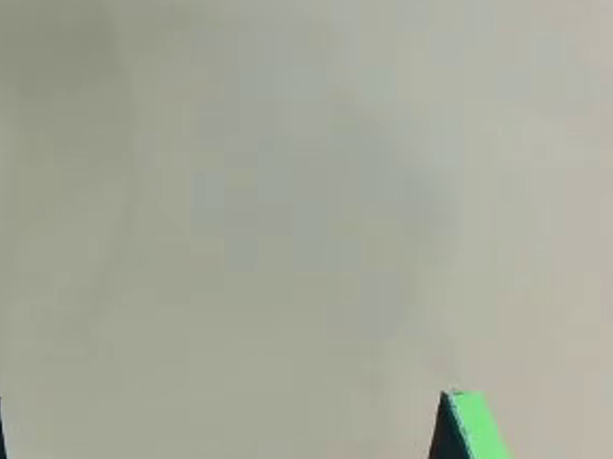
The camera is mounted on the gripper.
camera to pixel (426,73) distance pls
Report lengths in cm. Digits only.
41.3
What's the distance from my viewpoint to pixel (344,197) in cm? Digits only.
38.1
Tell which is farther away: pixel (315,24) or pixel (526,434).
pixel (315,24)
